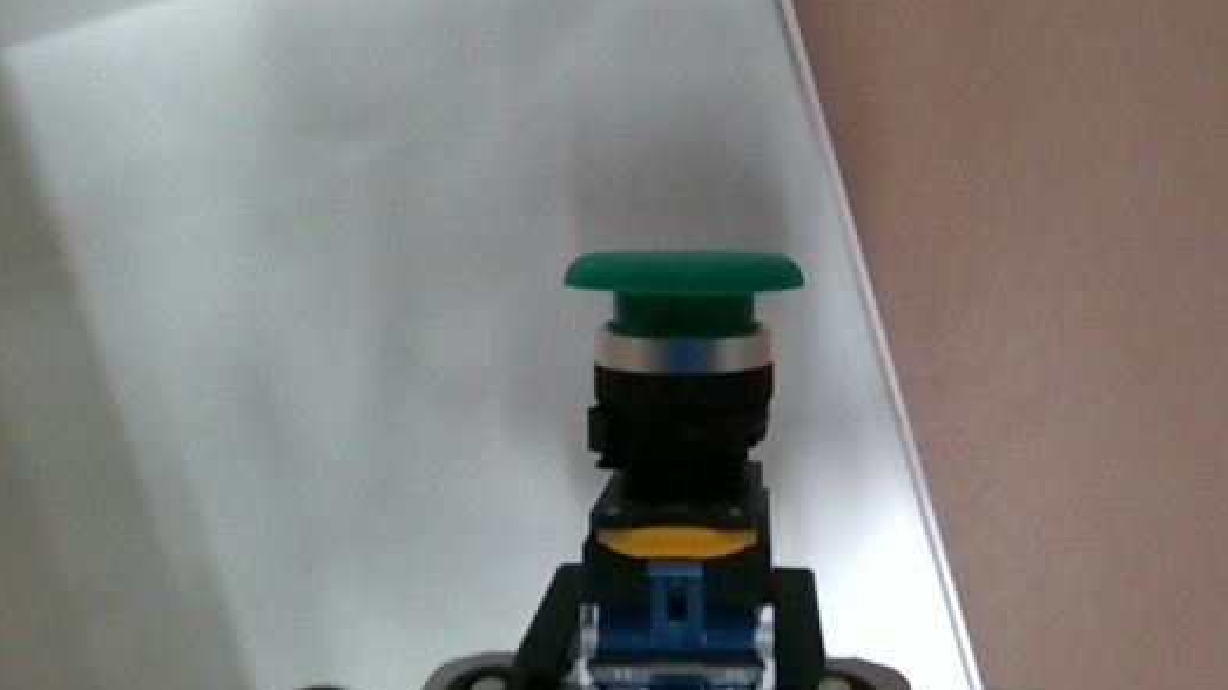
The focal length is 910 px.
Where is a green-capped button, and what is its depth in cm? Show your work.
Position in the image: (668, 292)
Endpoints: (683, 252), (683, 334)
Span in pixels = 334 − 252 = 82 px
Actual span ≈ 1.3 cm
Depth = focal length × actual span / span in pixels = 910 × 1.3 / 82 = 14.4 cm
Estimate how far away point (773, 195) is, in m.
0.198
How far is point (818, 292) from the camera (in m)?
0.198
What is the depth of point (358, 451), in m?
0.209
